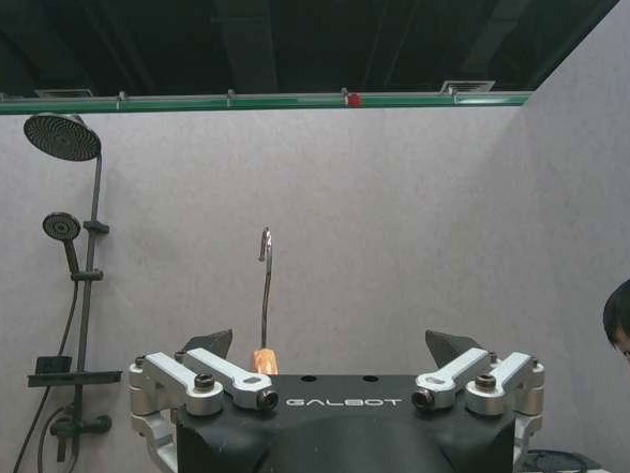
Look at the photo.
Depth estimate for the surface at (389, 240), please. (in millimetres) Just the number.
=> 1419
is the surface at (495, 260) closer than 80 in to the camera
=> yes
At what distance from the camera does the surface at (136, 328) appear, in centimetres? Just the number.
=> 128.7
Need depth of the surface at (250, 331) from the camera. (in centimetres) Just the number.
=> 130.3
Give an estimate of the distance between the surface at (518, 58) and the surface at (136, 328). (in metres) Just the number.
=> 4.443
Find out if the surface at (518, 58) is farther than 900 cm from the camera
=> no
